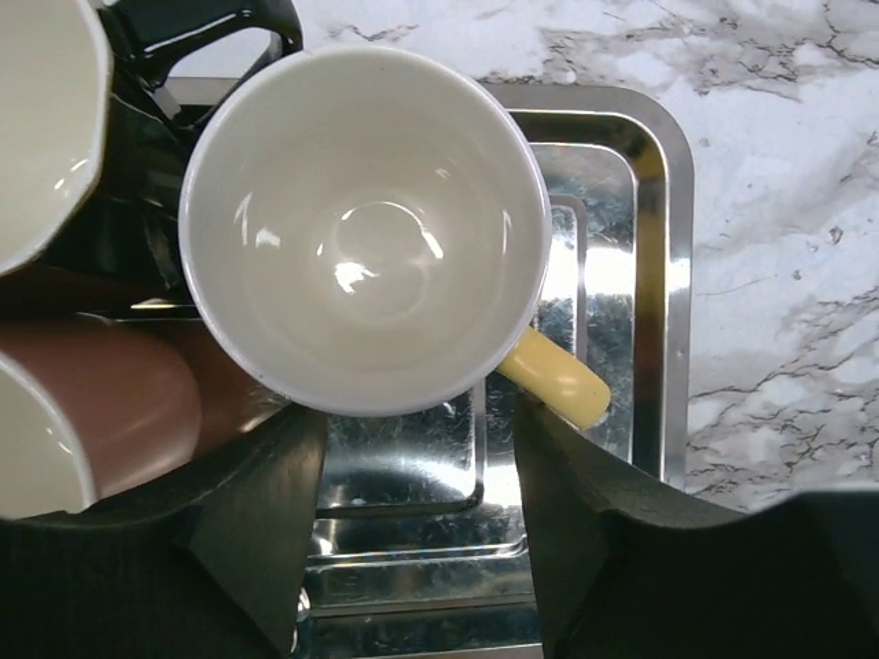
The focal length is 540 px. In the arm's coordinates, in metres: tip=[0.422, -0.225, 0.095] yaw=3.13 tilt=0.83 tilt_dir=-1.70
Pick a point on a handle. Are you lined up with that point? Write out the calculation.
Handle: pixel (581, 394)
Spot straight below the gripper: (406, 372)
Offset right in the image ≈ 0.043 m
Offset up in the image ≈ 0.003 m
Image right, in the arm's axes = (cos(yaw), sin(yaw)) = (cos(3.13), sin(3.13)) = (-1.000, 0.012)
Image up, in the arm's axes = (-sin(yaw), cos(yaw)) = (-0.012, -1.000)
Move = offset right × image right + offset up × image up = 0.043 × (-1.000, 0.012) + 0.003 × (-0.012, -1.000) = (-0.043, -0.002) m
Target = tip + move = (0.422, -0.225) + (-0.043, -0.002) = (0.379, -0.227) m
Length of the move = √((-0.043)² + (-0.002)²) = 0.043 m
Lined up (within 0.02 m)? 0.043 ≥ 0.02, so no
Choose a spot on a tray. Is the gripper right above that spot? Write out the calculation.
Tray: pixel (419, 570)
Spot straight below the gripper: (406, 372)
Offset right in the image ≈ 0.005 m
Offset up in the image ≈ -0.086 m
Image right, in the arm's axes = (cos(yaw), sin(yaw)) = (cos(3.13), sin(3.13)) = (-1.000, 0.012)
Image up, in the arm's axes = (-sin(yaw), cos(yaw)) = (-0.012, -1.000)
Move = offset right × image right + offset up × image up = 0.005 × (-1.000, 0.012) + (-0.086) × (-0.012, -1.000) = (-0.004, 0.086) m
Target = tip + move = (0.422, -0.225) + (-0.004, 0.086) = (0.418, -0.139) m
Length of the move = √((-0.004)² + 0.086²) = 0.086 m
Lined up (within 0.02 m)? 0.086 ≥ 0.02, so no
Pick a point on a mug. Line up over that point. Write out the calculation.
Mug: pixel (367, 225)
Spot straight below the gripper: (406, 372)
Offset right in the image ≈ -0.015 m
Offset up in the image ≈ 0.050 m
Image right, in the arm's axes = (cos(yaw), sin(yaw)) = (cos(3.13), sin(3.13)) = (-1.000, 0.012)
Image up, in the arm's axes = (-sin(yaw), cos(yaw)) = (-0.012, -1.000)
Move = offset right × image right + offset up × image up = -0.015 × (-1.000, 0.012) + 0.050 × (-0.012, -1.000) = (0.014, -0.050) m
Target = tip + move = (0.422, -0.225) + (0.014, -0.050) = (0.436, -0.275) m
Length of the move = √(0.014² + (-0.050)²) = 0.052 m
Already lined up (within 0.02 m)? 0.052 ≥ 0.02, so no
